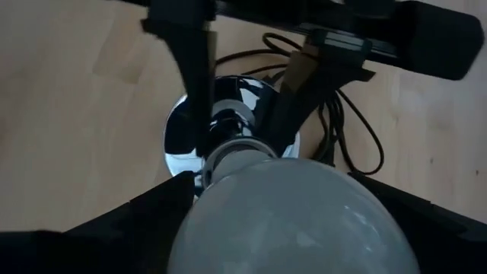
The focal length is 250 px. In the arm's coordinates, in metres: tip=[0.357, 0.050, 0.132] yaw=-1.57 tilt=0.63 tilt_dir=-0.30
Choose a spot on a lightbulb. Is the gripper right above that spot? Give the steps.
Lightbulb: pixel (293, 217)
Spot straight below the gripper: (268, 180)
Error right in the image ≈ -0.009 m (measured in the arm's xy plane; from this camera angle, the point appears right of the landing spot)
Error up in the image ≈ -0.012 m
Image right, in the arm's axes = (cos(yaw), sin(yaw)) = (cos(-1.57), sin(-1.57)) = (0.001, -1.000)
Image up, in the arm's axes = (-sin(yaw), cos(yaw)) = (1.000, 0.001)
Move = error right * image right + error up * image up = -0.009 * (0.001, -1.000) + (-0.012) * (1.000, 0.001) = (-0.012, 0.009) m
New position = tip + move = (0.357, 0.050) + (-0.012, 0.009) = (0.345, 0.059) m
Length of the move = sqrt((-0.012)^2 + 0.009^2) = 0.015 m
Lined up (within 0.02 m)? 0.015 < 0.02, so yes
